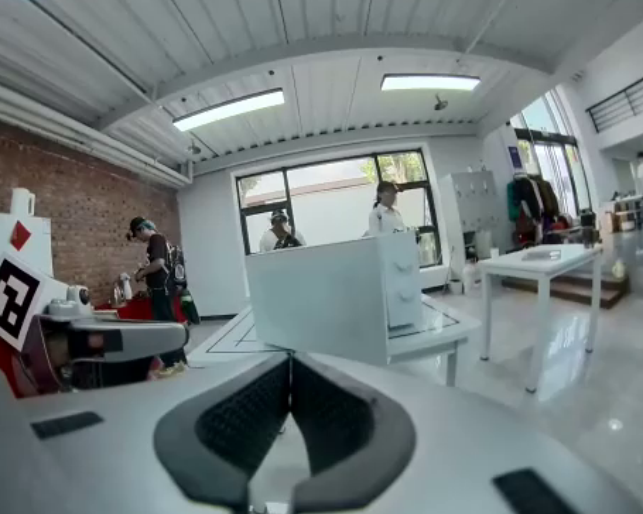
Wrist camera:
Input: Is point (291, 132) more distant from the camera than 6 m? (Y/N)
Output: N
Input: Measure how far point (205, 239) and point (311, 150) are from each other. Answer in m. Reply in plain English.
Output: About 2.44 m apart.
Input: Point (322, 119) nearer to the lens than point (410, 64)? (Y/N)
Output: N
